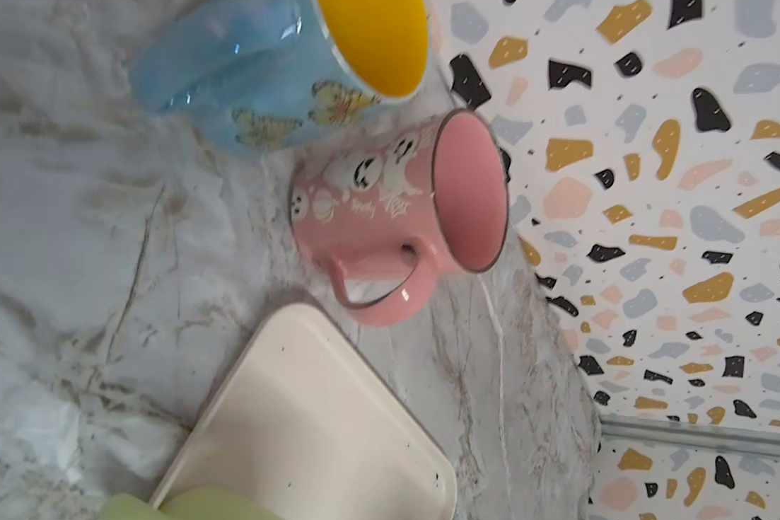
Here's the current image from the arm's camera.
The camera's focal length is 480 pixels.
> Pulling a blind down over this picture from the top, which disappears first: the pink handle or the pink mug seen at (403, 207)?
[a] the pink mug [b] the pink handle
a
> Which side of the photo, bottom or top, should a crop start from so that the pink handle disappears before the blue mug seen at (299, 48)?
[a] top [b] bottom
b
